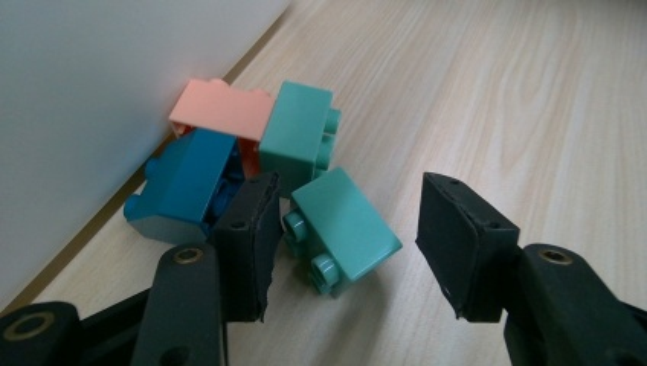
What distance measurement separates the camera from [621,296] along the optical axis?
0.421 feet

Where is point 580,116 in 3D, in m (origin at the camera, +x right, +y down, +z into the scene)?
(0.136, -0.035, 0.173)

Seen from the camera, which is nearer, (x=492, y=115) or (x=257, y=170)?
(x=257, y=170)

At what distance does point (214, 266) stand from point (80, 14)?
0.224ft

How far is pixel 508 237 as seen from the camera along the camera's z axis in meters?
0.070

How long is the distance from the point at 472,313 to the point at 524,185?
0.097 metres

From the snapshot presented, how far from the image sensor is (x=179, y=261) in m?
0.067

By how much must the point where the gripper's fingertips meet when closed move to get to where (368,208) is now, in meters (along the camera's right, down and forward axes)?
(0.004, 0.000, -0.013)

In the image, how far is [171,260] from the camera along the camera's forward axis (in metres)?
0.067

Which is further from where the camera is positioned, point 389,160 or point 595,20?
point 595,20

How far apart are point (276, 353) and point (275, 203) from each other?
53mm

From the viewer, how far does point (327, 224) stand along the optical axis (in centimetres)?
9.7

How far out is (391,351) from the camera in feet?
0.365

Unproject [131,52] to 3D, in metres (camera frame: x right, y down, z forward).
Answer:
(-0.057, -0.039, 0.097)

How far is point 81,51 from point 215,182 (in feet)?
0.154

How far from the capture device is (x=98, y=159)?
104mm

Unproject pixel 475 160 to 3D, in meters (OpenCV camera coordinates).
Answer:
(0.070, -0.010, 0.153)

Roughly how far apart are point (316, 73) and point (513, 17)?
141 millimetres

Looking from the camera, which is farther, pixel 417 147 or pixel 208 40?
pixel 417 147

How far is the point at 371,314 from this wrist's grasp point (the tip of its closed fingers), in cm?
4.0

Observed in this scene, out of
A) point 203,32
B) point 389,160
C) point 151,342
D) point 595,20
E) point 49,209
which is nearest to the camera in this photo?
point 151,342

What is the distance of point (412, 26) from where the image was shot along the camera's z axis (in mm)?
195

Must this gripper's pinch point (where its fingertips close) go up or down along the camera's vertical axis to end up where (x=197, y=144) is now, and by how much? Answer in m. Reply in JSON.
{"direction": "up", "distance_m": 0.020}

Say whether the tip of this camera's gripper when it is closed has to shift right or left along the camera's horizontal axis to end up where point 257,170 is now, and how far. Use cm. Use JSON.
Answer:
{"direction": "left", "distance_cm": 3.1}

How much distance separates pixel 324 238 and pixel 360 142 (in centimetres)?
6.8

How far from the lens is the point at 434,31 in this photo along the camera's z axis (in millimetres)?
195

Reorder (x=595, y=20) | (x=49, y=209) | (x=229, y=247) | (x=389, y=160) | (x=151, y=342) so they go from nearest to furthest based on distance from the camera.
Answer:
(x=151, y=342) → (x=229, y=247) → (x=49, y=209) → (x=389, y=160) → (x=595, y=20)
